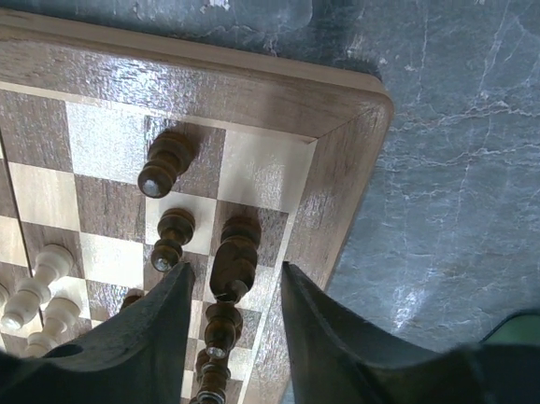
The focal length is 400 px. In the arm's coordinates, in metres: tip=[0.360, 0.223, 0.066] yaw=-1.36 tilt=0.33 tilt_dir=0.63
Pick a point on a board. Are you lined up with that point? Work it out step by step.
Board: at (90, 86)
Going straight down, the gripper lands at: (235, 272)
Error right in the image ≈ -0.054 m
Error up in the image ≈ 0.061 m
Image right, in the arm's axes = (cos(yaw), sin(yaw)) = (cos(-1.36), sin(-1.36)) = (0.209, -0.978)
Image up, in the arm's axes = (-sin(yaw), cos(yaw)) = (0.978, 0.209)
Move = error right * image right + error up * image up = -0.054 * (0.209, -0.978) + 0.061 * (0.978, 0.209) = (0.048, 0.066) m
Target = tip + move = (0.360, 0.223) + (0.048, 0.066) = (0.408, 0.289) m
Length of the move = sqrt(0.048^2 + 0.066^2) = 0.082 m
Lined up (within 0.02 m)? 0.082 >= 0.02, so no
